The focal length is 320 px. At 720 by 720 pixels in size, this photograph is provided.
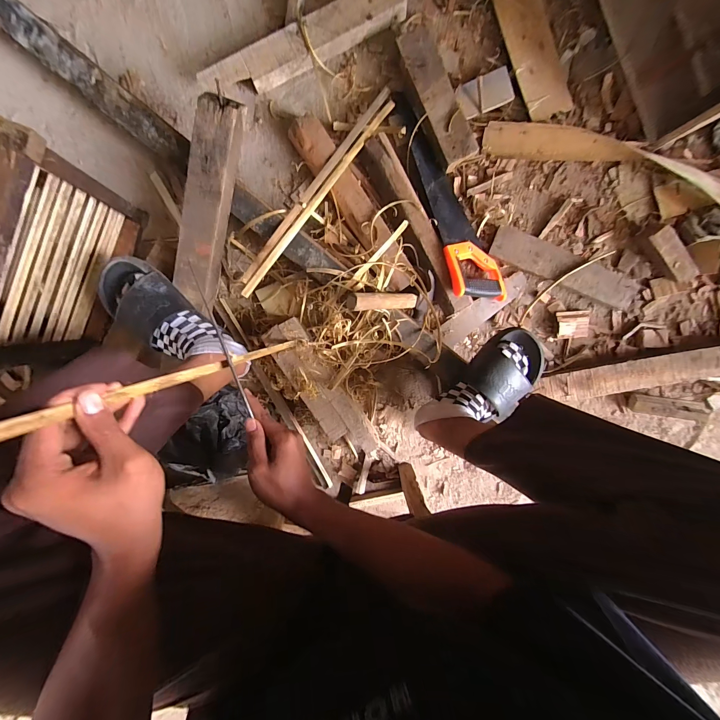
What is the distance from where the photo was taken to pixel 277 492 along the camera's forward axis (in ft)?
1.230

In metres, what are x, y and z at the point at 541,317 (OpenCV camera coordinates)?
(0.393, -0.092, 0.697)

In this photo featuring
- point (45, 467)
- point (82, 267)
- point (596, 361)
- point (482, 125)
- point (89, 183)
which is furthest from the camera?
point (596, 361)

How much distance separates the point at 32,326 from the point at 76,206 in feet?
0.654

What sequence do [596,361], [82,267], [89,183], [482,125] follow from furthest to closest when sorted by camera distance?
[596,361] > [482,125] > [82,267] > [89,183]

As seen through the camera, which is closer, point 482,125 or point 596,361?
point 482,125

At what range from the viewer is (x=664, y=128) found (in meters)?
0.652

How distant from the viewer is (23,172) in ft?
1.253

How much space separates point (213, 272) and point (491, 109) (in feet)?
2.040

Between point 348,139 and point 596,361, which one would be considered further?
point 596,361

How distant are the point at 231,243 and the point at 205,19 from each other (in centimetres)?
41.6

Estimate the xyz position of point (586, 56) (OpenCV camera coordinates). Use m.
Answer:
(0.442, -0.594, 0.631)

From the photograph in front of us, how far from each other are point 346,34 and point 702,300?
0.902m

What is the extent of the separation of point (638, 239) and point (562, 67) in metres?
0.374

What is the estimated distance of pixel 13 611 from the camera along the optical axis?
252mm

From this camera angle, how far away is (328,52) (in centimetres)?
60.4

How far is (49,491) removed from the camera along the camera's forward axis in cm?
21.0

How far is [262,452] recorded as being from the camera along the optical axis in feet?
1.275

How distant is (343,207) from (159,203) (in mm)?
368

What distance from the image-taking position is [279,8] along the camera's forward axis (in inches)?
24.23

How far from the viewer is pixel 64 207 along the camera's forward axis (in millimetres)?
486

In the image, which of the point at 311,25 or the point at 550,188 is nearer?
the point at 311,25

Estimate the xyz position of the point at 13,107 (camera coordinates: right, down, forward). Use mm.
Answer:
(-671, -488, 624)
